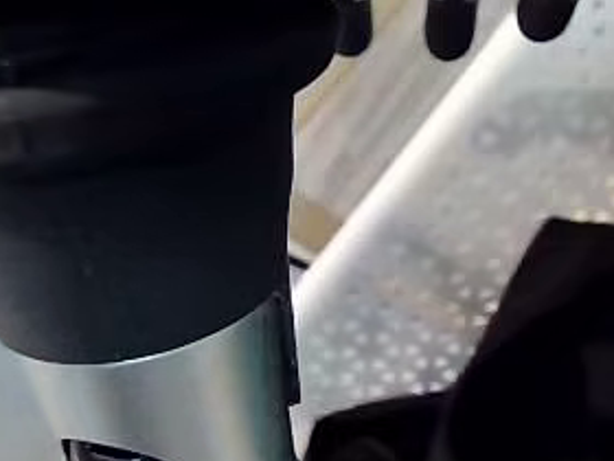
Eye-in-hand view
how far is the spot at (93, 402) from the spot at (262, 448) in real life
Reply in plain English.
=> approx 2.1 cm
what is distance of the spot at (183, 435) to the camera
Reply in plain English.
=> The camera is 7.3 cm from the spot at (183, 435).
Is the spot at (167, 277) in excess of 12 cm from the lens? (Y/N)
=> N
distance camera the spot at (51, 143)
Reply in plain English.
=> Roughly 5.1 cm from the viewpoint.
Depth to the spot at (97, 231), please. Reply in plain English.
=> The spot at (97, 231) sits about 5.8 cm away.
